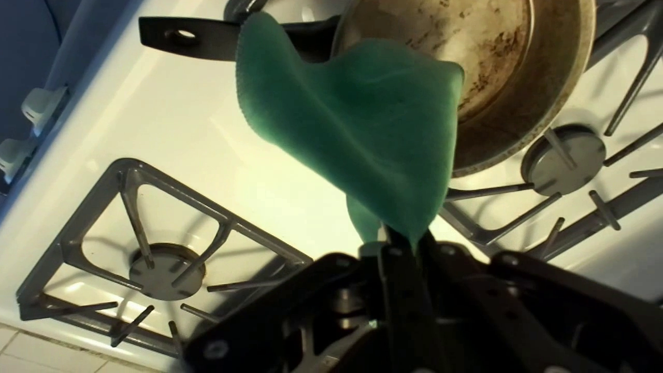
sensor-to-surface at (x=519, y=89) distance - 28.9 cm
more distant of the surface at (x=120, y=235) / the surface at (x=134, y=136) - The surface at (x=120, y=235)
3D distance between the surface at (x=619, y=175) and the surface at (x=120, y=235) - 57.3 cm
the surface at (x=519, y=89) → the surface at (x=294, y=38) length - 17.6 cm
